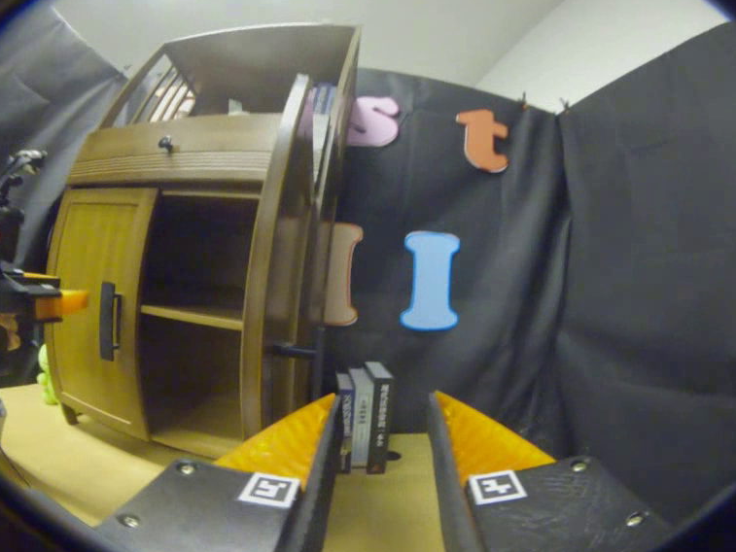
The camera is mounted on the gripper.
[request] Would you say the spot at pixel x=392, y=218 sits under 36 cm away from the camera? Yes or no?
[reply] no
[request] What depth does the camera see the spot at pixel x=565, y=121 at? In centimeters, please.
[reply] Maybe 89.8 cm.
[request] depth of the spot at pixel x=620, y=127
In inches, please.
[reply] It's about 24.5 in away.
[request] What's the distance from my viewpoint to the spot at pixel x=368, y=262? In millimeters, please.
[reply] I'd estimate 827 mm.
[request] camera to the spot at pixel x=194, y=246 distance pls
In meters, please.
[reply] It's about 0.757 m away.
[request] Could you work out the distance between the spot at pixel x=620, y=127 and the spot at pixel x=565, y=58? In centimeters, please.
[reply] They're about 80.0 cm apart.
